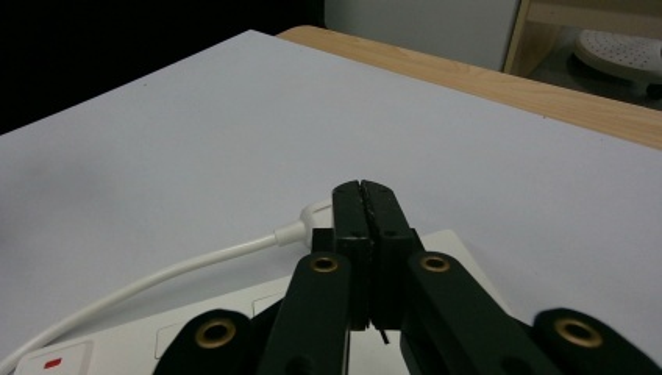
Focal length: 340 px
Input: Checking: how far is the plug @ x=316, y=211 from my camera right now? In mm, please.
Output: around 179 millimetres
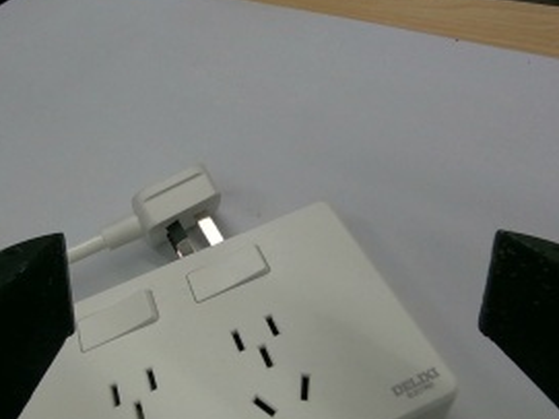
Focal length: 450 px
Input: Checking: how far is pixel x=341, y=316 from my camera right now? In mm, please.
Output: around 151 millimetres
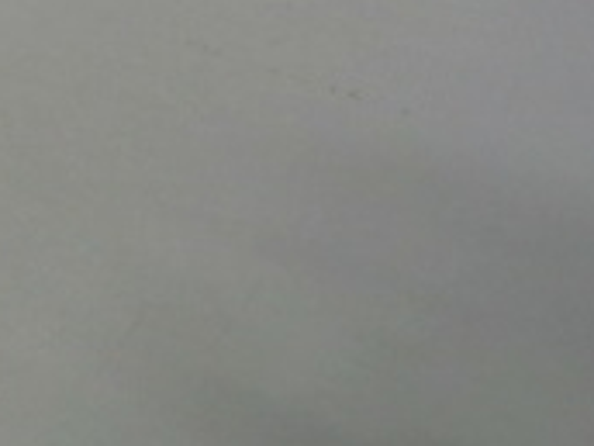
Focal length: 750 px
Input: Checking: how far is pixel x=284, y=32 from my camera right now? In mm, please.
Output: around 218 millimetres
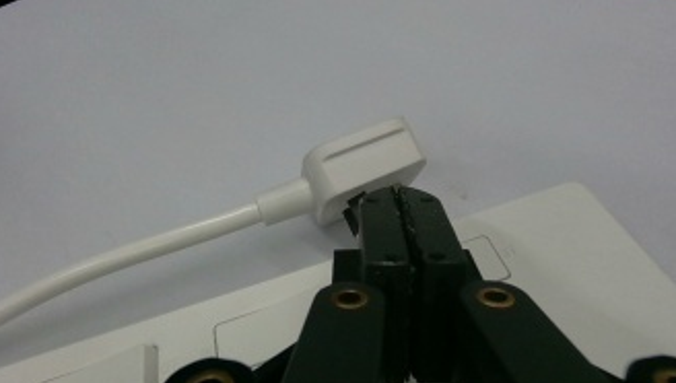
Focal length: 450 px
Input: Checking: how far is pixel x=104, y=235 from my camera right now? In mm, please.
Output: around 170 millimetres
